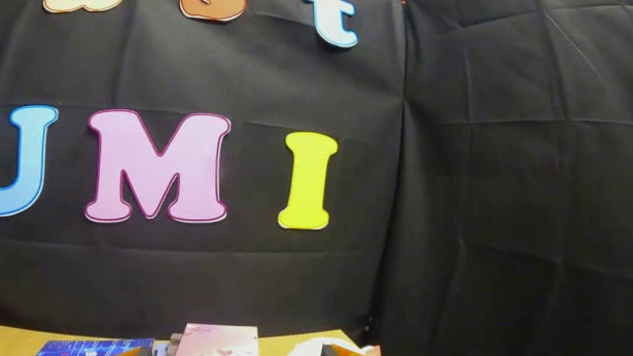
Q: What depth does the camera see the point at (35, 244) at? No need to be exact.
A: Around 613 millimeters.
Q: Distance of the point at (12, 273) relative to the point at (368, 235)? No need to be exact.
A: Around 1079 millimeters.
Q: which one closer to camera, the point at (480, 77) or the point at (21, 60)?
A: The point at (21, 60).
Q: For the log: distance between the point at (35, 244) and the point at (396, 202)? No need to be exact.
A: Around 1115 millimeters.
